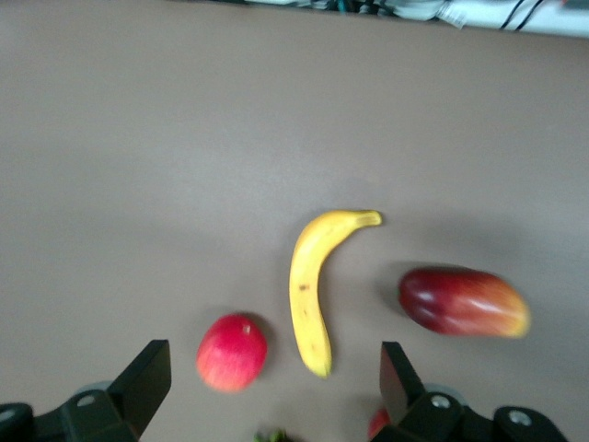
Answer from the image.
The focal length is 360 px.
| the point at (x=215, y=375) observed depth | 37.1 cm |
| the point at (x=63, y=361) to the point at (x=472, y=73) depth separation | 12.4 cm |
| distant one of the point at (x=51, y=209), the point at (x=398, y=337) | the point at (x=51, y=209) |
| viewer distance to the point at (x=140, y=394) | 12.1 cm |
